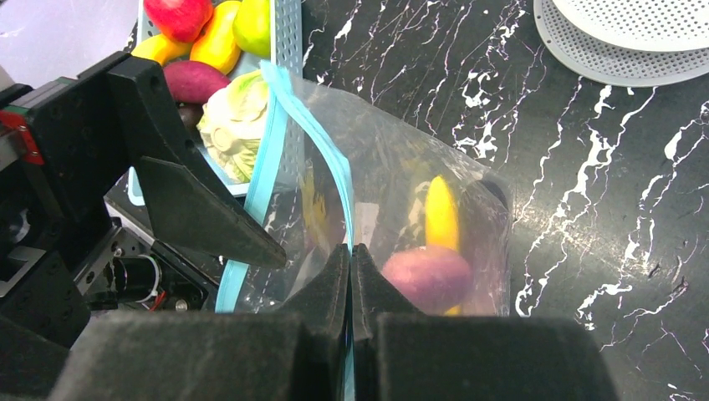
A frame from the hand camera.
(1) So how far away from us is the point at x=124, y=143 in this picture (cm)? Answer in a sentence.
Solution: The distance between the lens and the point at x=124, y=143 is 16.3 cm.
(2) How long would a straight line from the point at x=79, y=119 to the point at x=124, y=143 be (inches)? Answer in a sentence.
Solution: The distance from the point at x=79, y=119 to the point at x=124, y=143 is 1.1 in.
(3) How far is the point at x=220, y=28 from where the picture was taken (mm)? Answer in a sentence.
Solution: The distance from the camera to the point at x=220, y=28 is 463 mm.
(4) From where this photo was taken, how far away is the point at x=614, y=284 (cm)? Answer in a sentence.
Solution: From the lens, the point at x=614, y=284 is about 32.5 cm away.
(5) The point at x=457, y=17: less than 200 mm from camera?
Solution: nope
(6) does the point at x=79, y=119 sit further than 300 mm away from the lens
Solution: nope
